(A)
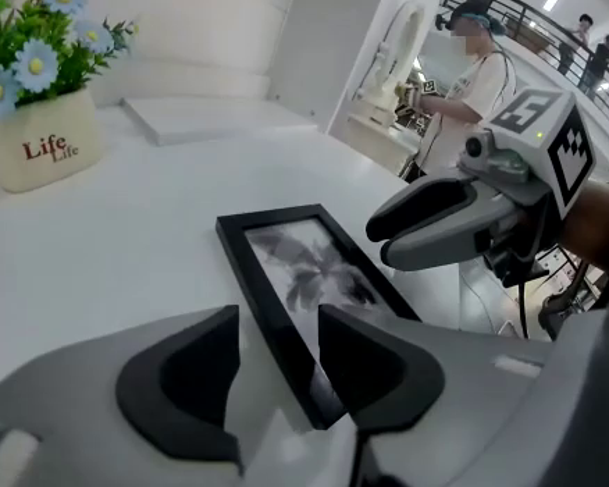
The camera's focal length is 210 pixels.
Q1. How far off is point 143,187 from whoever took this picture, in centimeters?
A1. around 16.2 cm

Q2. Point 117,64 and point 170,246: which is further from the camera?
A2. point 117,64

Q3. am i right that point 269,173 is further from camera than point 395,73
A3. no

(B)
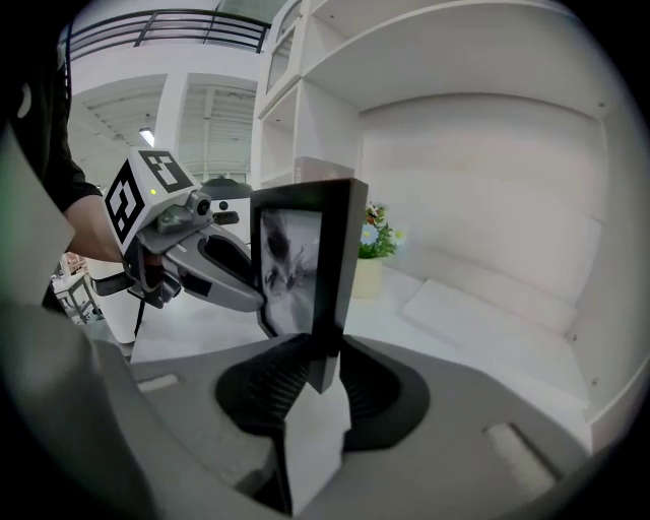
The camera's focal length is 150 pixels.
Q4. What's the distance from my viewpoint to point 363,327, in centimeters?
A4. around 22.3 cm

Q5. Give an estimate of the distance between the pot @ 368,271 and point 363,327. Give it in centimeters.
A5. around 10.2 cm

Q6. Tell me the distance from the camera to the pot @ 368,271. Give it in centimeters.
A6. around 27.9 cm

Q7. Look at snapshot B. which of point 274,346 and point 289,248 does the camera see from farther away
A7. point 289,248

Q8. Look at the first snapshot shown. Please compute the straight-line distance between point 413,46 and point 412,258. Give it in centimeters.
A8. around 194.8 cm

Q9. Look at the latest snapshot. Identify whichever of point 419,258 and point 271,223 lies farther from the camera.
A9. point 419,258

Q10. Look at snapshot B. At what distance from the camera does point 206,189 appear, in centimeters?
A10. around 69.2 cm

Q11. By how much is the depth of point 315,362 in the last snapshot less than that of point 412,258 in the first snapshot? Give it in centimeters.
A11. 3.6 cm

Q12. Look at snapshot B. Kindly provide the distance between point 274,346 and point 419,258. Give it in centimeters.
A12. around 42.4 cm

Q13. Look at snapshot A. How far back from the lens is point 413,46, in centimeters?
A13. around 110.7 cm

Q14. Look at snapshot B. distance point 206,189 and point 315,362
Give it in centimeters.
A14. around 99.8 cm

